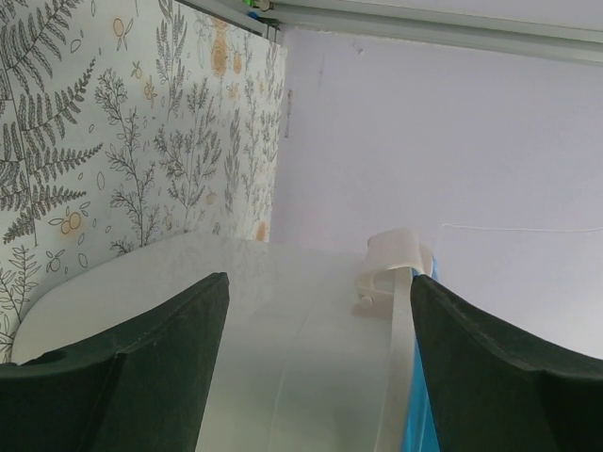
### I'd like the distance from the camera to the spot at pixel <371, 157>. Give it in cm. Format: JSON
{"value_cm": 54.0}

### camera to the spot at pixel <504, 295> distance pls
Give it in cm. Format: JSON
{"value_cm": 54.4}

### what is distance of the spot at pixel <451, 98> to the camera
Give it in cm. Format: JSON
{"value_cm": 49.2}

